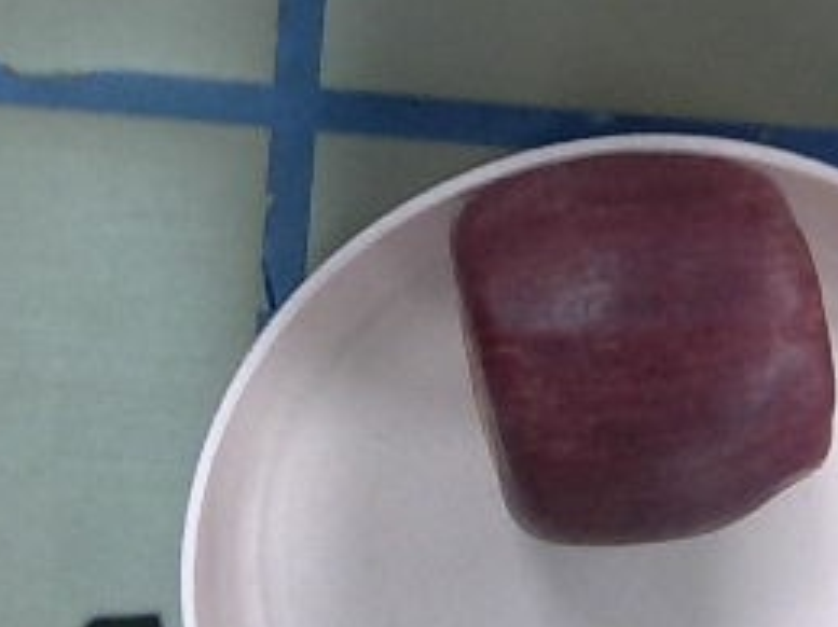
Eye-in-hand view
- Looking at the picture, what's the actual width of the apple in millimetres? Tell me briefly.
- My estimate is 63 millimetres.
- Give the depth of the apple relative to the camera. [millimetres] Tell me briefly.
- It's 255 millimetres away.
